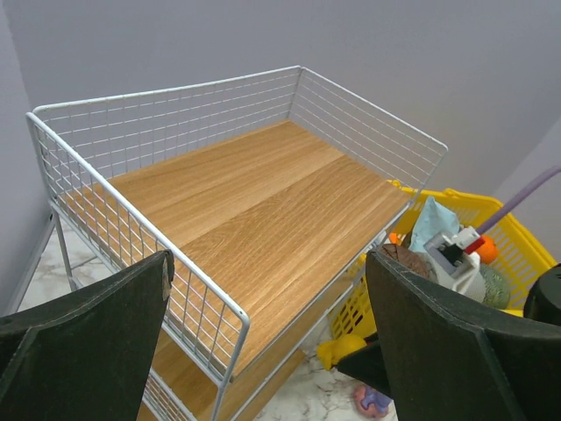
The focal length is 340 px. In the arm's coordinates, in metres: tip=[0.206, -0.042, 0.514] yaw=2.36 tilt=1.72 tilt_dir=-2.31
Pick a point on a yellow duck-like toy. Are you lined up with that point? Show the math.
Yellow duck-like toy: pixel (334, 350)
Spot straight below the gripper: (233, 351)
Offset right in the picture ≈ 0.128 m
Offset up in the picture ≈ 0.086 m
Picture right, in the arm's axes = (cos(yaw), sin(yaw)) = (cos(2.36), sin(2.36)) = (-0.710, 0.704)
Picture up, in the arm's axes = (-sin(yaw), cos(yaw)) = (-0.704, -0.710)
Move = offset right × picture right + offset up × picture up = 0.128 × (-0.710, 0.704) + 0.086 × (-0.704, -0.710) = (-0.151, 0.029) m
Target = tip + move = (0.206, -0.042) + (-0.151, 0.029) = (0.055, -0.013) m
Distance to move = √((-0.151)² + 0.029²) = 0.154 m
Lined up (within 0.02 m)? 0.154 ≥ 0.02, so no
